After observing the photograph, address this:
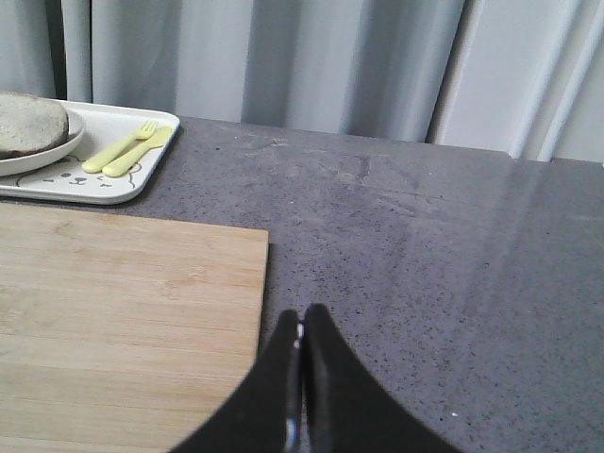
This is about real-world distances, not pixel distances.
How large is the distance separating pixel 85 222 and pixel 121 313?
12.5cm

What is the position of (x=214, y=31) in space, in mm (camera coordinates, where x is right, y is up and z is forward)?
(-125, 272, 692)

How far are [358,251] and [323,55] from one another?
0.38 metres

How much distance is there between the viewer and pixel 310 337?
0.313ft

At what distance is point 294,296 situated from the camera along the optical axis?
37.8 cm

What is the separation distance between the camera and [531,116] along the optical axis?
2.338ft

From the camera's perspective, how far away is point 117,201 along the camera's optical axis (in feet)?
1.51

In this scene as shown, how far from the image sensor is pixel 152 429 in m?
0.25

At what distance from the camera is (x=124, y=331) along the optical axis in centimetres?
30.3

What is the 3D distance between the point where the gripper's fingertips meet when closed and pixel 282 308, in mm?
252

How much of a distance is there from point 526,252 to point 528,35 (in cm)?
35.8

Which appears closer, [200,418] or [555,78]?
[200,418]

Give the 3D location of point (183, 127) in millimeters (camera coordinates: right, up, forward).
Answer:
(-169, 128, 682)

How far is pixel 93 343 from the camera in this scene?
0.958ft

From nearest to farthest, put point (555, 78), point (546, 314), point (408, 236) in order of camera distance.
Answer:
point (546, 314) → point (408, 236) → point (555, 78)

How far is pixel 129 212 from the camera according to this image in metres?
0.46

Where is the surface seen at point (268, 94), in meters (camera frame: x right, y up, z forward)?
(-0.048, 0.191, 0.736)

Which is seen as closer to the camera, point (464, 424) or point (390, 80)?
point (464, 424)

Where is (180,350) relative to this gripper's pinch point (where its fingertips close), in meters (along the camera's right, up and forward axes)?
(-0.077, -0.053, 0.178)

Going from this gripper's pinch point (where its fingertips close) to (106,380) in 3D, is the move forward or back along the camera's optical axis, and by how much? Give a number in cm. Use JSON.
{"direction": "forward", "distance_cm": 15.4}

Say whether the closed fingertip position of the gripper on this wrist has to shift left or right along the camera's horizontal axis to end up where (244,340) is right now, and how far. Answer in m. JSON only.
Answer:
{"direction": "left", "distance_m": 0.039}

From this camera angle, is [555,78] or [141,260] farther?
[555,78]

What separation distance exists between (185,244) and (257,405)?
33.1cm

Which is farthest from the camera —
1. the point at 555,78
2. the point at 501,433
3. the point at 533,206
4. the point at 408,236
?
the point at 555,78

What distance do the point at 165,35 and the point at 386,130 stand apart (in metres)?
0.37

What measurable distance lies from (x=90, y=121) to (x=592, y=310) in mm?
627

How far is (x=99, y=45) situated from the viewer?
68.0 cm
